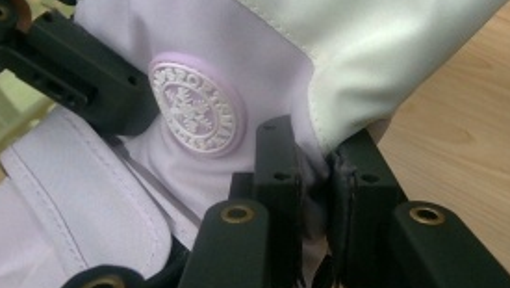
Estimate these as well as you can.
For moving the round snowflake logo to the fabric located at (280, 12), state the direction in the image: up or down.
A: up
B: down
A: up
Taking the round snowflake logo as the fixed target, in which direction, right or left, must the fabric located at (280, 12) travel within the frame?
A: left
B: right
A: left
